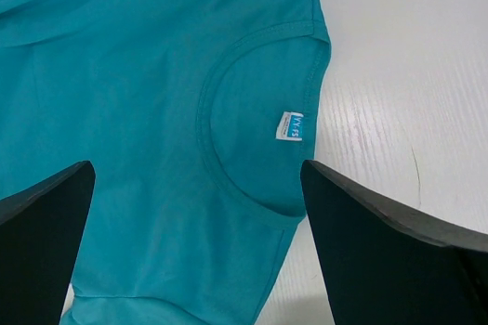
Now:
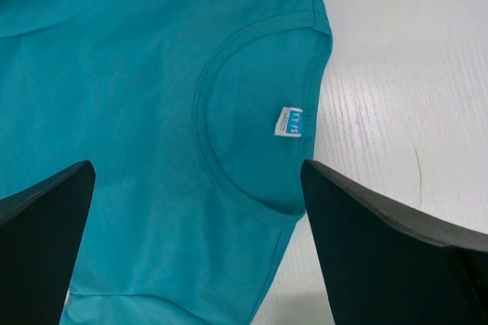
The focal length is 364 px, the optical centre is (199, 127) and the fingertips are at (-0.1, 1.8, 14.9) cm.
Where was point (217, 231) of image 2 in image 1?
[220, 234]
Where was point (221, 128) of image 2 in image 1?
[224, 132]
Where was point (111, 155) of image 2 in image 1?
[116, 159]
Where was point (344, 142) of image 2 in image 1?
[343, 146]
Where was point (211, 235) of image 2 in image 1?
[214, 237]
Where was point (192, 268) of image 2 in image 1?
[195, 271]
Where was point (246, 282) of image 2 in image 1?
[249, 285]
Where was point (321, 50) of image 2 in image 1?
[320, 57]
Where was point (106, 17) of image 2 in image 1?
[115, 26]
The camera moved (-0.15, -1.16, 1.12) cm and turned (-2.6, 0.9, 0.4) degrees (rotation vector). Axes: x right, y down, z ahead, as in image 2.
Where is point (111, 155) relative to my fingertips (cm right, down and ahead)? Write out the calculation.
Match in image 1: (116, 159)
Lens distortion: small
Corrected for the turn = (116, 159) rotated by (2.6, -0.9, -0.4) degrees = (110, 143)
Shift in y = 143 − 155 = -12 px
Pixels from centre = 143 − 127 = 16 px
Depth = (focal length × move down − pixels from centre × move ahead) / shift = (364 × (-1.16) − 16 × 1.12) / (-12) = (-422.24 − 17.92) / (-12) = -440.16 / (-12) = 36.7 cm
Right of the camera = (x − centre x) × depth / focal length = (111 − 199) × 36.7 / 364 = -8.9 cm
Down from the camera = (y − centre y) × depth / focal length = (155 − 127) × 36.7 / 364 = 2.8 cm
From the fingertips = (right, down, depth) − fingertips = (-8.9, 2.8, 36.7) − (-0.1, 1.8, 14.9) = (-8.8, 1.0, 21.8) cm
Between the fingers? no
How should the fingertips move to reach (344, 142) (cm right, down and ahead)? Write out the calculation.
Match in image 1: (343, 146)
Lens distortion: small
Corrected for the turn = (343, 146) rotated by (2.6, -0.9, -0.4) degrees = (336, 128)
Shift in y = 128 − 142 = -14 px
Pixels from centre = 128 − 127 = 1 px
Depth = (focal length × move down − pixels from centre × move ahead) / shift = (364 × (-1.16) − 1 × 1.12) / (-14) = (-422.24 − 1.12) / (-14) = -423.36 / (-14) = 30.2 cm
Right of the camera = (x − centre x) × depth / focal length = (344 − 199) × 30.2 / 364 = 12.0 cm
Down from the camera = (y − centre y) × depth / focal length = (142 − 127) × 30.2 / 364 = 1.2 cm
From the fingertips = (right, down, depth) − fingertips = (12.0, 1.2, 30.2) − (-0.1, 1.8, 14.9) = (12.1, -0.6, 15.3) cm
Between the fingers? no
